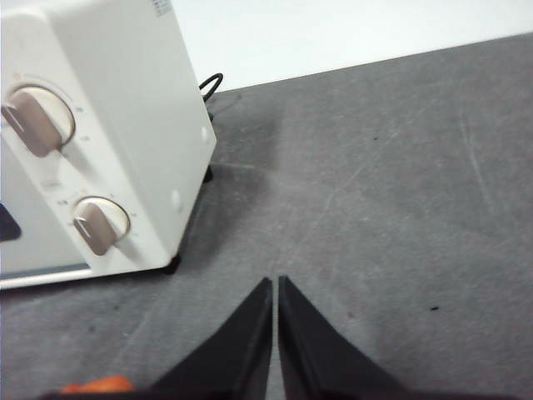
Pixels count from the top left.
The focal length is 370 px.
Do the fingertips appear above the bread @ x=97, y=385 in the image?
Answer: yes
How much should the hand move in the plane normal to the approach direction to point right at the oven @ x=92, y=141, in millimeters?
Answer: left 107 and up 24
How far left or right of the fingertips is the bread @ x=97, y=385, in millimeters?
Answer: left 110
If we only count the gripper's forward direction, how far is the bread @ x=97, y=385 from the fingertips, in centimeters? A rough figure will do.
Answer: 7
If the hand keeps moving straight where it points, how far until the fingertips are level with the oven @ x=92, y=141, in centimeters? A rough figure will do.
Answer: 11
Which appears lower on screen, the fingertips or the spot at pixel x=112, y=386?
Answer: the spot at pixel x=112, y=386
